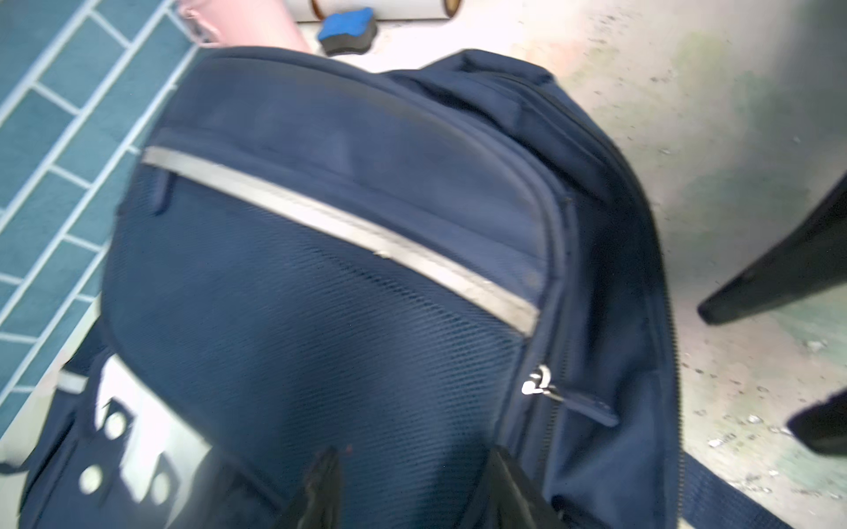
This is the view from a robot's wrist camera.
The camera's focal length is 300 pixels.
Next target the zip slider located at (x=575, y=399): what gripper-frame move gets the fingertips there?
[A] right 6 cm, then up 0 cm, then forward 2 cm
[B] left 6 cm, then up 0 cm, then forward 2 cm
A

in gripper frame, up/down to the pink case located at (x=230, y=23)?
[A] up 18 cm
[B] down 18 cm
A

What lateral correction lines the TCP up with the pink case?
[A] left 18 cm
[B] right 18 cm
A

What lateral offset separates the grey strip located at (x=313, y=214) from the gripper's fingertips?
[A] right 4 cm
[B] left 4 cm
B

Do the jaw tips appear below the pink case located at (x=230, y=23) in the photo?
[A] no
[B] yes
B

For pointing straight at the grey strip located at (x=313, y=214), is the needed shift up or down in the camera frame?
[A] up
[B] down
A

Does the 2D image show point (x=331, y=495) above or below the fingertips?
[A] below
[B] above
A

